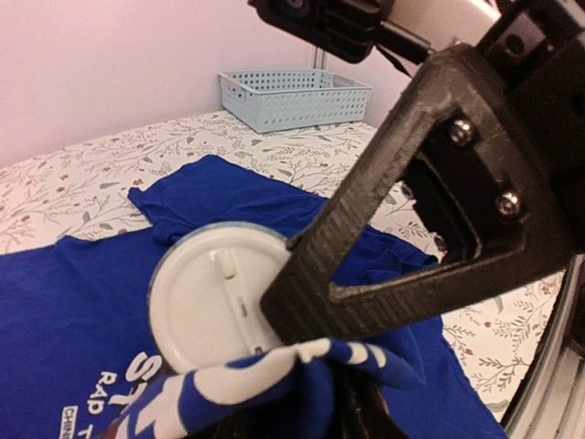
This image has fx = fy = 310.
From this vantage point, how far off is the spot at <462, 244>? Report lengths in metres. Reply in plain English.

Estimated at 0.084m.

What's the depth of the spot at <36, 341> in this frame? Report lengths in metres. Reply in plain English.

Depth: 0.185m.

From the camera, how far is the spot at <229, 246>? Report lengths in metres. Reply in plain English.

Depth: 0.072m.

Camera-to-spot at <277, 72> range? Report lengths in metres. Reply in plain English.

0.715m, roughly.

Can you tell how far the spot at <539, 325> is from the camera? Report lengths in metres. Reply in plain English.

0.239m or so.

